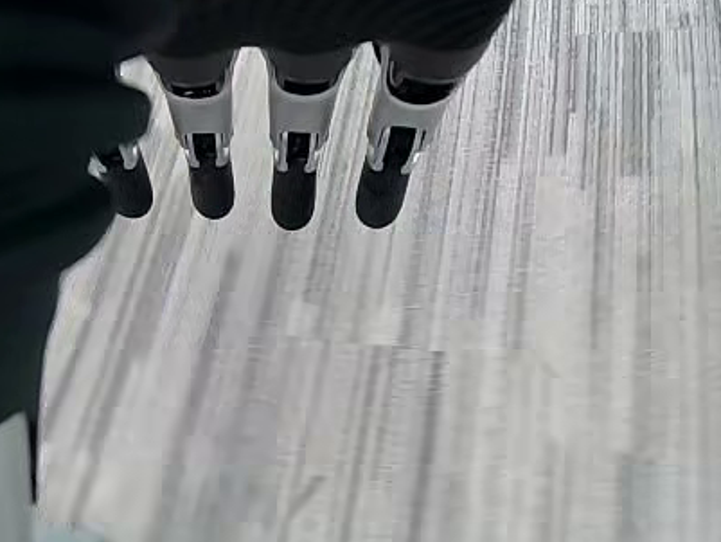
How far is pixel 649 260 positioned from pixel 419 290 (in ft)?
0.762

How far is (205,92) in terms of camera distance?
5.72 inches

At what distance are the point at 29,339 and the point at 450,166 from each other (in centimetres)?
73.1

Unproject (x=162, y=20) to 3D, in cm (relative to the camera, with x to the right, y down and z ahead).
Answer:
(-2.4, -3.0, 7.0)

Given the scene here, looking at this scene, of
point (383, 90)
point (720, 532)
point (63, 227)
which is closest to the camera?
point (63, 227)

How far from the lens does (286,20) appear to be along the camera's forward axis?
0.083 m

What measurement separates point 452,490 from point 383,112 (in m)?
0.515

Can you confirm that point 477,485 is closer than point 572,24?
Yes

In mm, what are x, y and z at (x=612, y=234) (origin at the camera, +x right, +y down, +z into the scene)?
(267, -34, 698)

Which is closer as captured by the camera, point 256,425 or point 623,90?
point 256,425

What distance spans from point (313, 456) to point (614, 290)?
0.361m

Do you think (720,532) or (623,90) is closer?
(720,532)

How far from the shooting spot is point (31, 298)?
0.212 ft

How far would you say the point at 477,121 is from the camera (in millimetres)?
797

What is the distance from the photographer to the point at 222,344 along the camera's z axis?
69.1cm

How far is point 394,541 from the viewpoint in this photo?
56.1 centimetres

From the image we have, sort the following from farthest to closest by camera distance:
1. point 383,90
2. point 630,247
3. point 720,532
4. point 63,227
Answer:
point 630,247 > point 720,532 > point 383,90 > point 63,227

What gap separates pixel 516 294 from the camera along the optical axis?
26.63 inches

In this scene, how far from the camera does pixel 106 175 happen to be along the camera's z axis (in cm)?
14.7

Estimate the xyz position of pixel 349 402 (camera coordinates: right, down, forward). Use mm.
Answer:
(-11, 146, 633)

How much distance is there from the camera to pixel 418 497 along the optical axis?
22.81 inches

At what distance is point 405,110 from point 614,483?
545mm

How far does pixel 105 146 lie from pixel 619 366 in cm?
63.7
